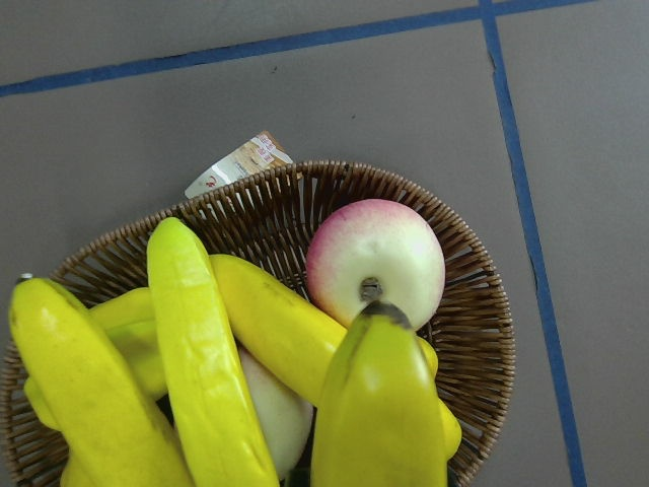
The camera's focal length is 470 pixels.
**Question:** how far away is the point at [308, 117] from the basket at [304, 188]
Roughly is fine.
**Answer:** ~6 centimeters

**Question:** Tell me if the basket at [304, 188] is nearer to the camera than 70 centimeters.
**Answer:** yes

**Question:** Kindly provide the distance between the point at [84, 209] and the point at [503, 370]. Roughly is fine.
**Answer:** ~30 centimeters

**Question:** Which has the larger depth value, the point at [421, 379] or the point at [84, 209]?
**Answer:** the point at [84, 209]

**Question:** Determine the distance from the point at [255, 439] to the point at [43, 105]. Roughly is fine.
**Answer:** ~27 centimeters

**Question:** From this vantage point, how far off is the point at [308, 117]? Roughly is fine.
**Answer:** ~33 centimeters

